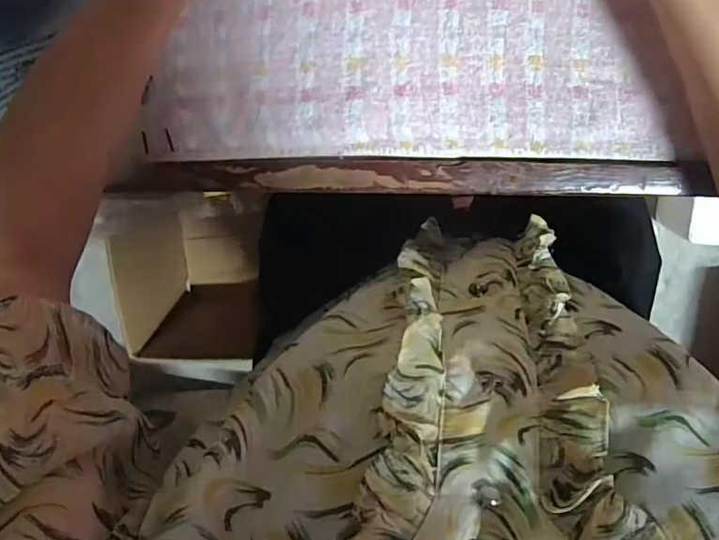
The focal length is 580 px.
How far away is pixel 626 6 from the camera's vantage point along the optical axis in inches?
12.20

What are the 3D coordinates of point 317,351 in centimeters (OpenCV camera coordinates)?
(-2.0, 3.8, 27.1)

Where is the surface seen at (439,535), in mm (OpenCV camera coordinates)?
(27, 100, 198)

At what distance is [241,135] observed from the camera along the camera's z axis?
0.358m

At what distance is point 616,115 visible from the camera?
32.7 cm

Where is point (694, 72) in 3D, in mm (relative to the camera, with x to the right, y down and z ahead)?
(182, -107, 265)

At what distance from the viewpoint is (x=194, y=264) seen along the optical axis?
3.684 feet

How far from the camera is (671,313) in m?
1.099

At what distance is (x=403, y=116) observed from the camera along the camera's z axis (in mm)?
344

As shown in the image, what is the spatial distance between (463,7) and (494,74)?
0.153 feet

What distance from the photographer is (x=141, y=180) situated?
35.2 cm

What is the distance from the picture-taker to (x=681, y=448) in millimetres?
207

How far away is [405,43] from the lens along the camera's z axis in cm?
33.4
